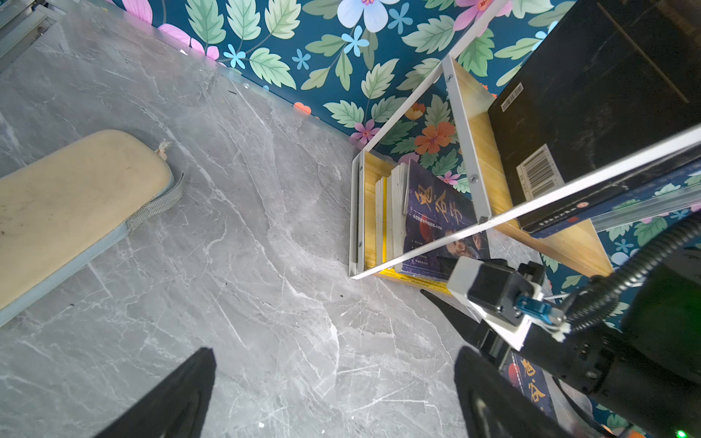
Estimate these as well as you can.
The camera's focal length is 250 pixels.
Subtracting the depth of pixel 287,407 from that of pixel 318,260 gives 84 millimeters.
Pixel 411,67 has a depth from the camera of 386 millimeters.
Seen from the camera, pixel 505,168 lies at a depth of 238 millimeters.
Measured from the camera, the closer of pixel 402,352 and pixel 537,129 is pixel 537,129.
The estimated distance from pixel 411,67 to pixel 287,407 is 461 millimeters.
